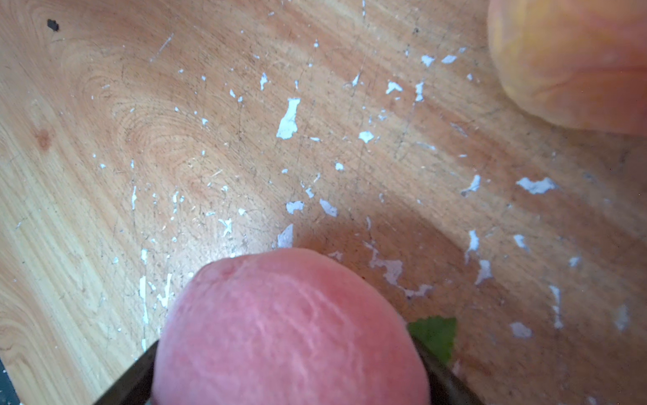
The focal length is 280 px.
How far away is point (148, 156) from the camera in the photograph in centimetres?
14.9

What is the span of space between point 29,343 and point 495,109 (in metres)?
0.279

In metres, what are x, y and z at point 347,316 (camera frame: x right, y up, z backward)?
(0.005, -0.024, -0.067)

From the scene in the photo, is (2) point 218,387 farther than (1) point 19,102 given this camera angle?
No

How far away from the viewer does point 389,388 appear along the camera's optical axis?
6.4 centimetres

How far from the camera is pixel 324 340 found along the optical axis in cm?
6.2

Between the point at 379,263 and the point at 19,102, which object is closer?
the point at 379,263

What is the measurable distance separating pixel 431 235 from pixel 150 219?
14.2cm

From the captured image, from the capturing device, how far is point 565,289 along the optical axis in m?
0.113

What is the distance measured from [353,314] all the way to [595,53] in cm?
8.0

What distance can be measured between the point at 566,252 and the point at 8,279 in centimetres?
30.2

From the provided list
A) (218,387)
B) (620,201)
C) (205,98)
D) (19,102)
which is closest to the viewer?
(218,387)

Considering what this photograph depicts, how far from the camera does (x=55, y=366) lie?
151 millimetres

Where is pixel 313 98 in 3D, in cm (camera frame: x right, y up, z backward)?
(-0.6, 4.7, -13.4)

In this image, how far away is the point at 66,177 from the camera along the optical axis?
15.9 cm

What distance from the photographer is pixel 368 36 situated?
5.16 inches

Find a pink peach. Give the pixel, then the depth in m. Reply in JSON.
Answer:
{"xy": [288, 352], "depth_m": 0.061}

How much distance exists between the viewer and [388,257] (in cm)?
12.3
